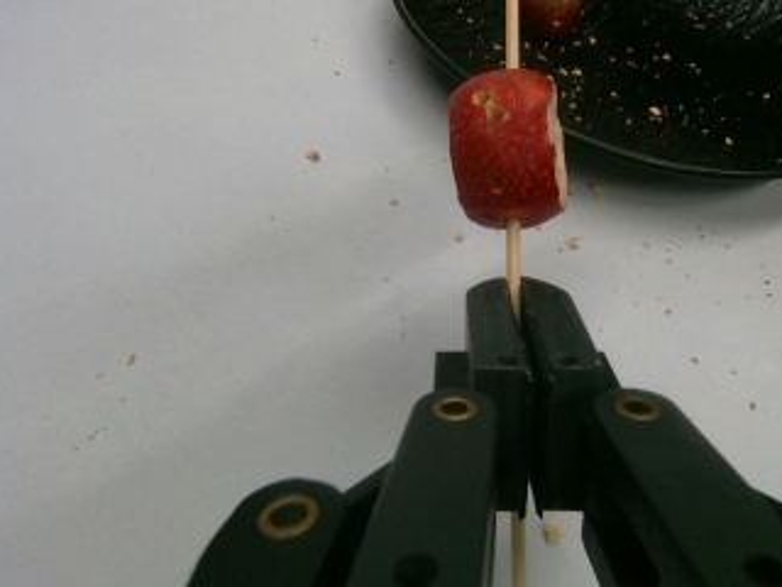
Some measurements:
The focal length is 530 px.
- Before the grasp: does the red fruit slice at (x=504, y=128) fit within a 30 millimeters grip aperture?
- Yes
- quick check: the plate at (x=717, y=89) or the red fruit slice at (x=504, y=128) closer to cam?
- The red fruit slice
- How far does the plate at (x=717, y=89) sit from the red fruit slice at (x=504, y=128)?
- Approx. 18.1 centimeters
